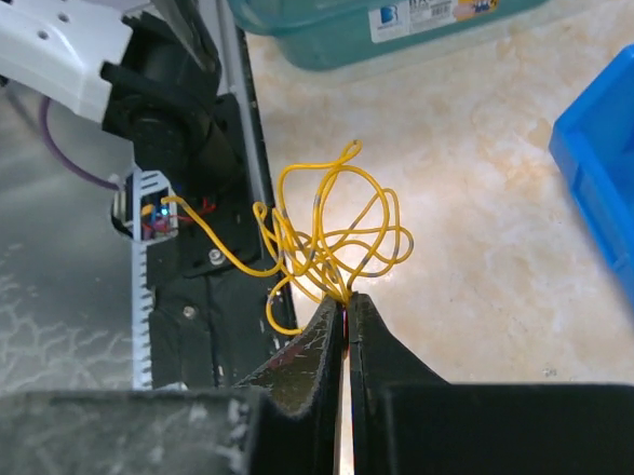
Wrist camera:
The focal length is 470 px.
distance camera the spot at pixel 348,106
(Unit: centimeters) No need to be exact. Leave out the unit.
46
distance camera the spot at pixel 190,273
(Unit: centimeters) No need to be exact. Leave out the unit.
41
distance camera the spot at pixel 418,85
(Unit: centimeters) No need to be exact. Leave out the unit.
45
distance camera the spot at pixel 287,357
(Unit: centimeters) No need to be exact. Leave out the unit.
9
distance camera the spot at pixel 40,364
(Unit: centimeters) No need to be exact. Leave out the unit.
41
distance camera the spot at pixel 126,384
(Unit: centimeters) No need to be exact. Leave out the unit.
38
